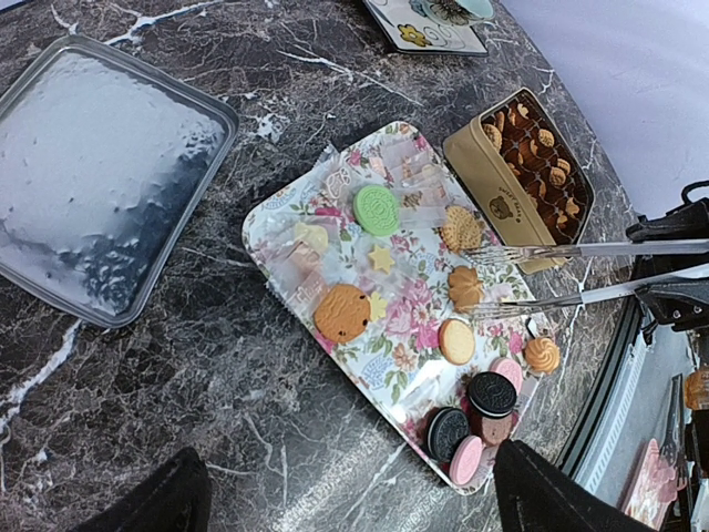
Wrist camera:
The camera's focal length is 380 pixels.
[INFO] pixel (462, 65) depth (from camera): 18.3 inches
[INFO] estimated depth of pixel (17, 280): 6.9 inches
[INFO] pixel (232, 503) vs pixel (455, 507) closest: pixel (232, 503)
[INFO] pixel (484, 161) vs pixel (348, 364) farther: pixel (484, 161)
